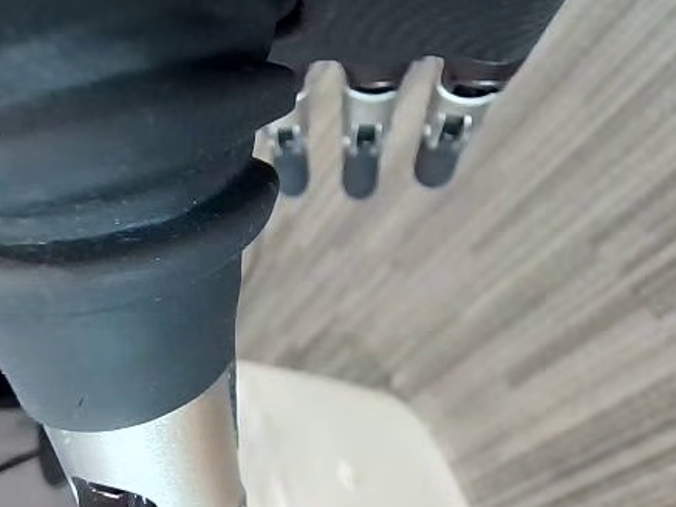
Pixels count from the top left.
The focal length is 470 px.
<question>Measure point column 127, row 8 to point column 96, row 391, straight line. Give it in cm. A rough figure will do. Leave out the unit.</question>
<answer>6</answer>
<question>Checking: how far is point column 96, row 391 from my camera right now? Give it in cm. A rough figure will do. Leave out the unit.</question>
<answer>7</answer>
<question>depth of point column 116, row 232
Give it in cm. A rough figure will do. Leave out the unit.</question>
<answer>5</answer>
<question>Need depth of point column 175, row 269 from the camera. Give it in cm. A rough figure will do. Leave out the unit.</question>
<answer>5</answer>
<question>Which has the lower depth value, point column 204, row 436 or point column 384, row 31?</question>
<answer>point column 384, row 31</answer>
